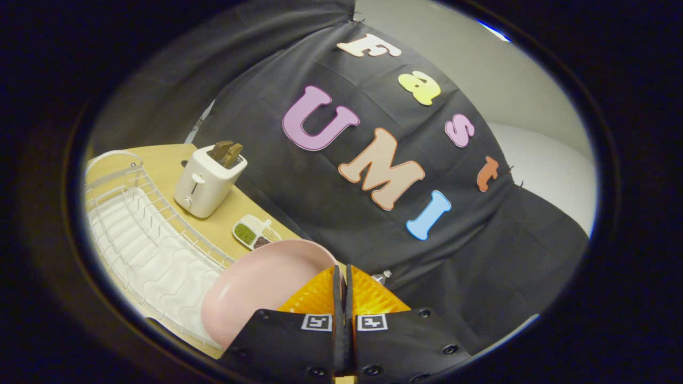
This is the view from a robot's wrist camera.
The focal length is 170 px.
Length of the straight line joining the white toaster at (205, 184) and the small white divided dish at (256, 233)?
10.6 inches.
What depth would a depth sensor at the camera report for the small white divided dish at (256, 233)?
20.9 inches.
From the camera, how far is the white toaster at (205, 184)?
13.1 inches.
Distance of pixel (473, 242) from the lens?
36.1 inches.
